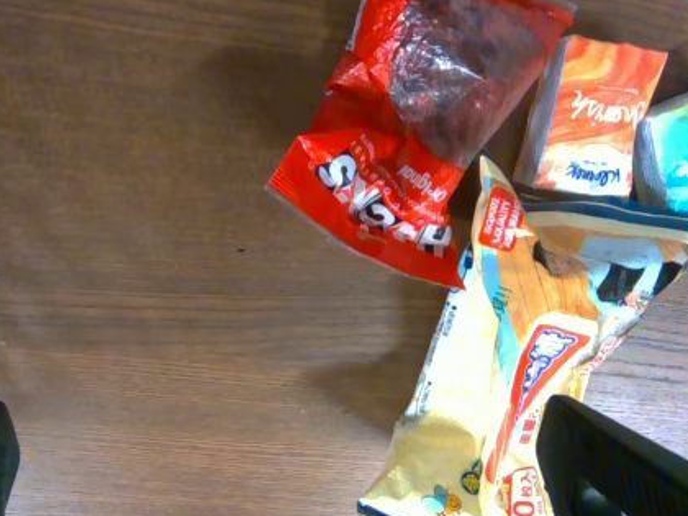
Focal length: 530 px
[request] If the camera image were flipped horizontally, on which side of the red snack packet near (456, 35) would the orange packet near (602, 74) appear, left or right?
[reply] left
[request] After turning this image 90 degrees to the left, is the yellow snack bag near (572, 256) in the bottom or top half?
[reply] top
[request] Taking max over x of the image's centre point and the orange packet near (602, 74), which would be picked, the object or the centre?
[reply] the object
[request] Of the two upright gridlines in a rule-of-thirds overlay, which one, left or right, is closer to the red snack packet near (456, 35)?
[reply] right
